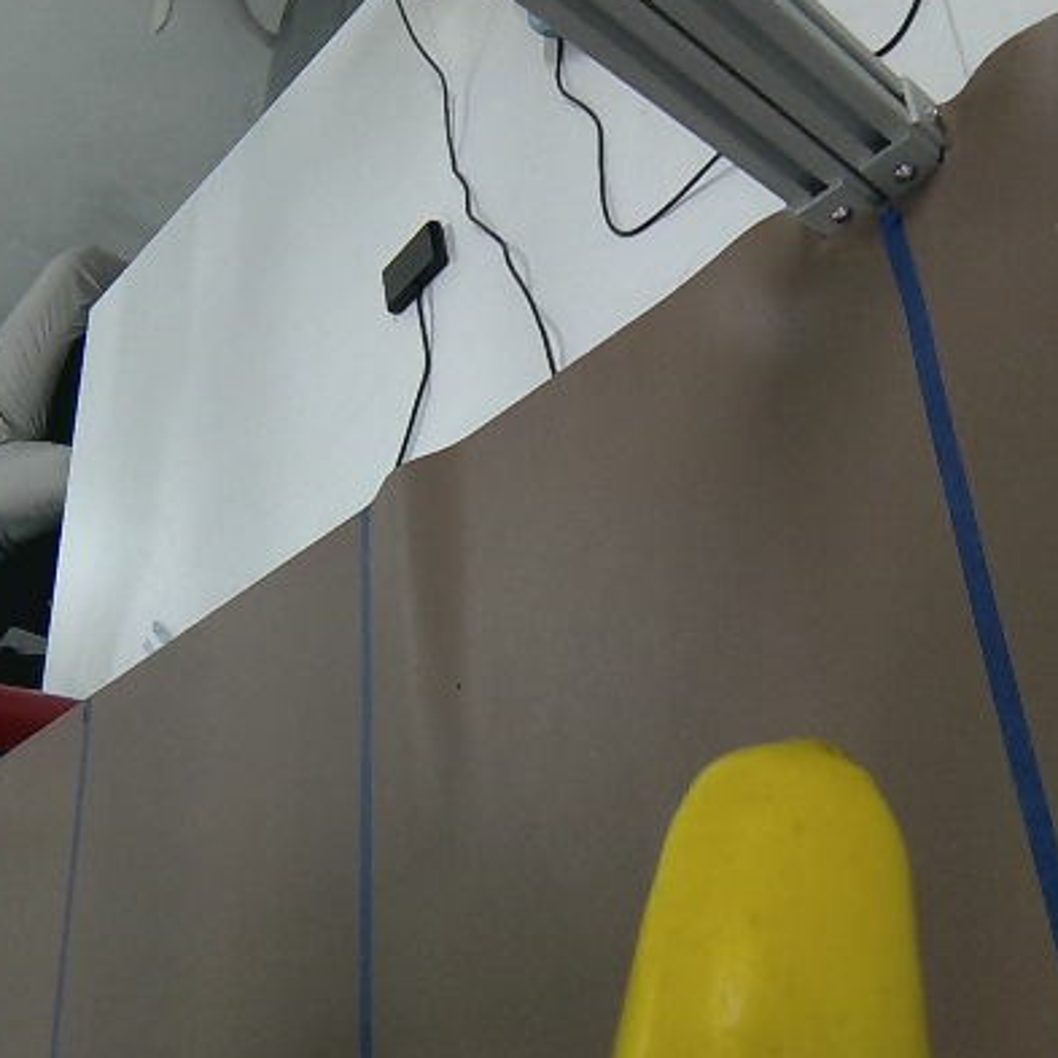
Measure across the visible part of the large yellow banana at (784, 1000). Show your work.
True size ≈ 3.7 cm
Edge pixels: (628, 1000), (922, 1000)
Size in the image = 922 - 628 = 294 px
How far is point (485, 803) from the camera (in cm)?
63.4
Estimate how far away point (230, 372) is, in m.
1.260
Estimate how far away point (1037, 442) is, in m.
0.459
